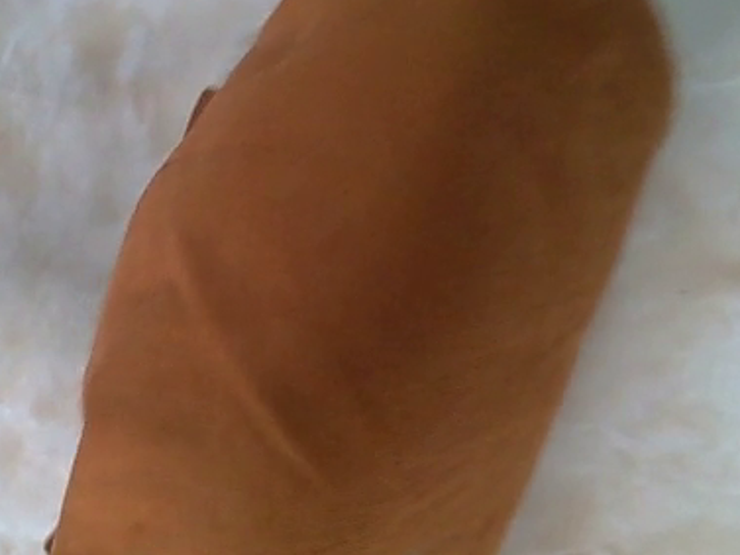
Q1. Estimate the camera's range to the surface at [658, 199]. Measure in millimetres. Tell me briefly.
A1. Looking through the camera, the surface at [658, 199] is about 208 millimeters away.

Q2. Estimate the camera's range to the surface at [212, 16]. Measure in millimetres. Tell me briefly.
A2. Looking through the camera, the surface at [212, 16] is about 296 millimeters away.

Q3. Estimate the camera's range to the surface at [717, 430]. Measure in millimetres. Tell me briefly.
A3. Looking through the camera, the surface at [717, 430] is about 200 millimeters away.

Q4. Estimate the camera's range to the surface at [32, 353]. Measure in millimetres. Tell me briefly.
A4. Looking through the camera, the surface at [32, 353] is about 364 millimeters away.

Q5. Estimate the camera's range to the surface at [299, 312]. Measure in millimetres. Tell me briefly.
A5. Looking through the camera, the surface at [299, 312] is about 136 millimeters away.

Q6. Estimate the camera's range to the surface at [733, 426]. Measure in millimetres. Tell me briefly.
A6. Looking through the camera, the surface at [733, 426] is about 198 millimeters away.

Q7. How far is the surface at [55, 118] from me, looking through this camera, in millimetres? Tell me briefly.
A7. The depth of the surface at [55, 118] is 352 millimeters.

